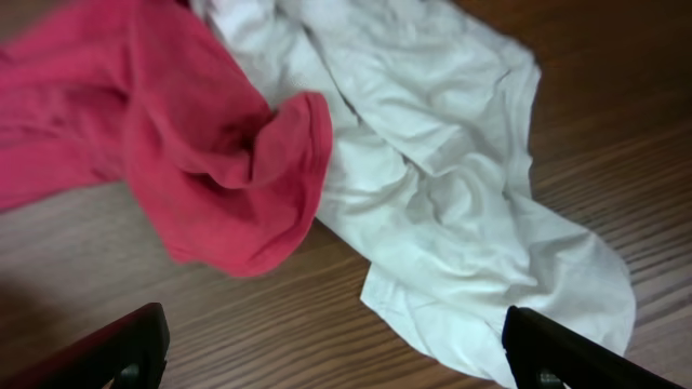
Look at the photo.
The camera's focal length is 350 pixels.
(1) how much left or right till im lined up with the white garment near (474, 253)
Solution: Right by 0.100 m.
(2) Tool tip moves 0.2 m along its heading. Still short of the white garment afterwards?
Solution: No.
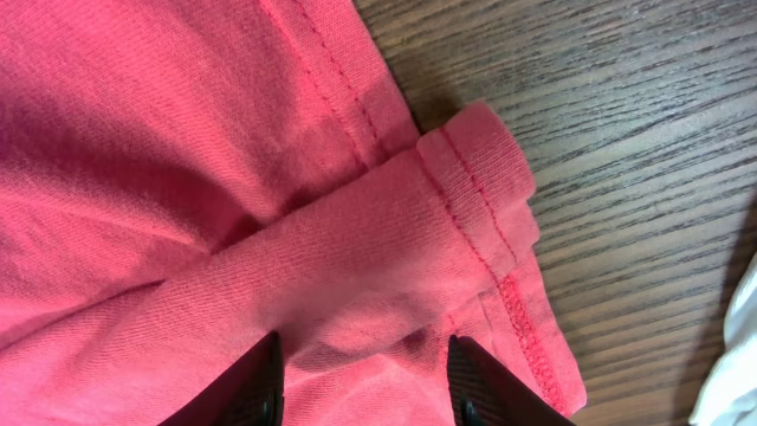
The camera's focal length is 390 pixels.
(3) how much left or right till im lined up with the white garment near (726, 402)
Solution: Right by 0.125 m.
(4) Tool tip moves 0.012 m along its heading. Still short of the white garment afterwards?
Solution: Yes.
